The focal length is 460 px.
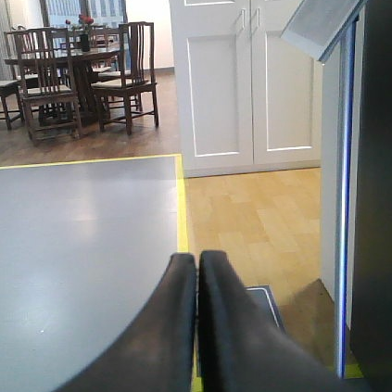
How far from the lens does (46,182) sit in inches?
122.42

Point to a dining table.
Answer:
(63, 59)

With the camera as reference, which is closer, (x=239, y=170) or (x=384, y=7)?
(x=384, y=7)

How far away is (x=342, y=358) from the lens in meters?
1.032

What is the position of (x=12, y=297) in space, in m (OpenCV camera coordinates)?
(-0.723, 0.397, 1.827)

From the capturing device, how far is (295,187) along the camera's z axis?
277.0cm

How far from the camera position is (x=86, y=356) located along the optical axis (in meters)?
1.481

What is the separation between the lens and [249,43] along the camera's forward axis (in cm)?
284.0

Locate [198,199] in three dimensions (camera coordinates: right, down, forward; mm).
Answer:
(14, 23, 2713)

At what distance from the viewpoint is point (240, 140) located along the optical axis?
3107 mm

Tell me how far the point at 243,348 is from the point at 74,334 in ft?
5.344

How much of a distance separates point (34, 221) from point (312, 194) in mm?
1568

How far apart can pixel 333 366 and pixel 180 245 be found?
87.4cm

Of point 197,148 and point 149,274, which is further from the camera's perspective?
point 197,148

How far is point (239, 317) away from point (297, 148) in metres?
3.145

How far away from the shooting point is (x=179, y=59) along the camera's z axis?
2834 mm

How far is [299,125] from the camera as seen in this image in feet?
10.110

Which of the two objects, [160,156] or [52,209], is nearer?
[52,209]
